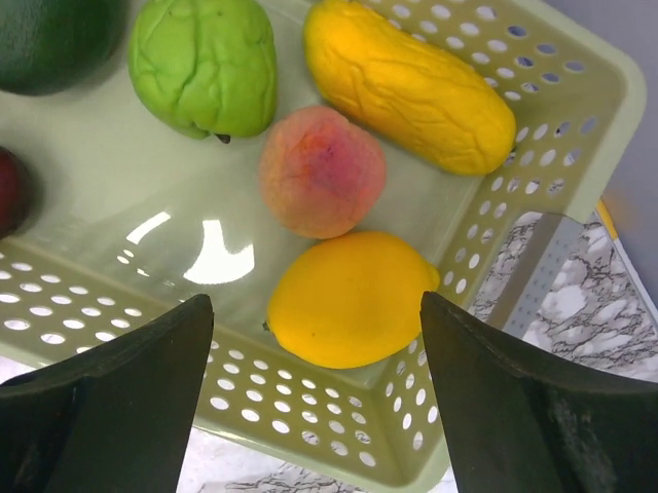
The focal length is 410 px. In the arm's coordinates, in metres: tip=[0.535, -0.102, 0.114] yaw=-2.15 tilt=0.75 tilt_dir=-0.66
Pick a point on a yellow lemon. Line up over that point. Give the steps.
Yellow lemon: at (343, 310)
Where the gripper would land: (312, 281)
Gap right in the picture: about 0.014 m
Gap up in the picture: about -0.012 m
Picture right, in the arm's axes = (cos(yaw), sin(yaw)) = (cos(-2.15), sin(-2.15)) = (-0.547, -0.837)
Picture up, in the arm's axes = (-sin(yaw), cos(yaw)) = (0.837, -0.547)
Move = gap right * picture right + gap up * picture up = 0.014 * (-0.547, -0.837) + (-0.012) * (0.837, -0.547) = (-0.018, -0.005) m
Target = tip + move = (0.535, -0.102) + (-0.018, -0.005) = (0.517, -0.107) m
Length of the move = sqrt((-0.018)^2 + (-0.005)^2) = 0.019 m
Lined up to begin with (within 0.02 m)? 0.019 < 0.02, so yes
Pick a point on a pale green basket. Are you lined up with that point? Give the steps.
Pale green basket: at (154, 218)
Where the gripper would land: (312, 281)
Gap right in the picture: about -0.087 m
Gap up in the picture: about 0.028 m
Picture right, in the arm's axes = (cos(yaw), sin(yaw)) = (cos(-2.15), sin(-2.15)) = (-0.547, -0.837)
Picture up, in the arm's axes = (-sin(yaw), cos(yaw)) = (0.837, -0.547)
Move = gap right * picture right + gap up * picture up = -0.087 * (-0.547, -0.837) + 0.028 * (0.837, -0.547) = (0.071, 0.058) m
Target = tip + move = (0.535, -0.102) + (0.071, 0.058) = (0.606, -0.044) m
Length of the move = sqrt(0.071^2 + 0.058^2) = 0.092 m
Lined up (within 0.02 m)? 0.092 >= 0.02, so no
